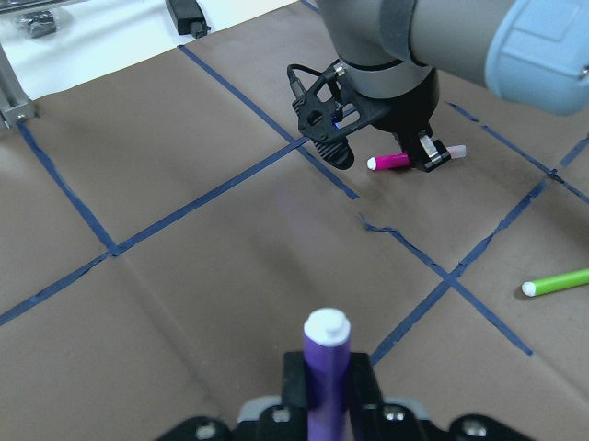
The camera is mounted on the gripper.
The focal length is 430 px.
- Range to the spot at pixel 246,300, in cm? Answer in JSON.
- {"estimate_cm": 40.4}
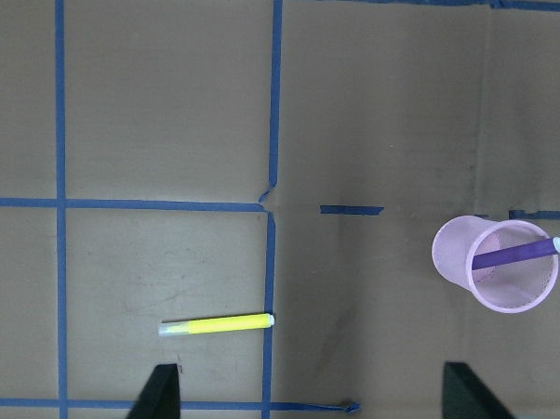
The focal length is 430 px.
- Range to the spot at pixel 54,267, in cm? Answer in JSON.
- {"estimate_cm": 49.3}
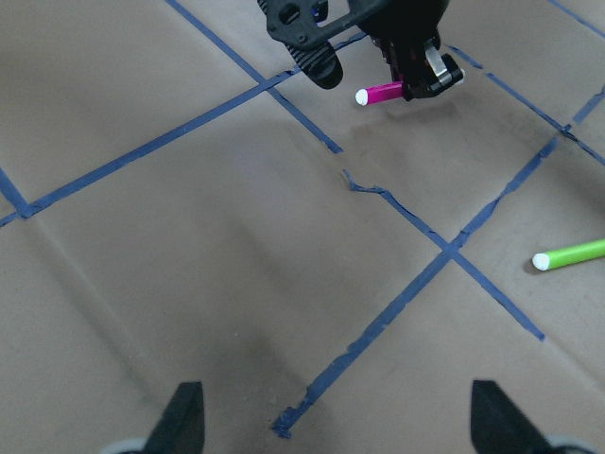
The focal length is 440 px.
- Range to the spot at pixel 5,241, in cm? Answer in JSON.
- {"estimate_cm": 31.1}
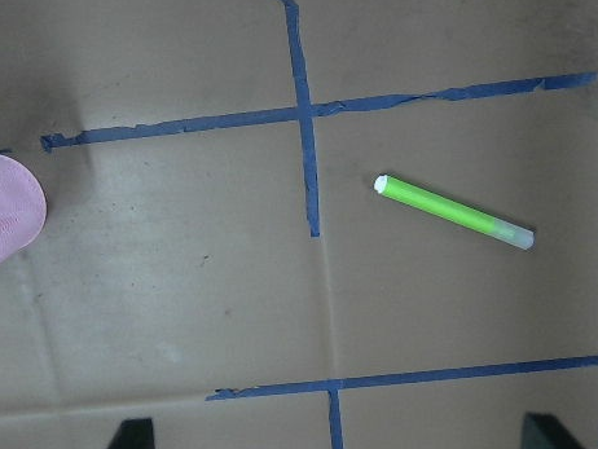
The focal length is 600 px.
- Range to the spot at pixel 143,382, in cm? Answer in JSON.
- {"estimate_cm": 53.0}
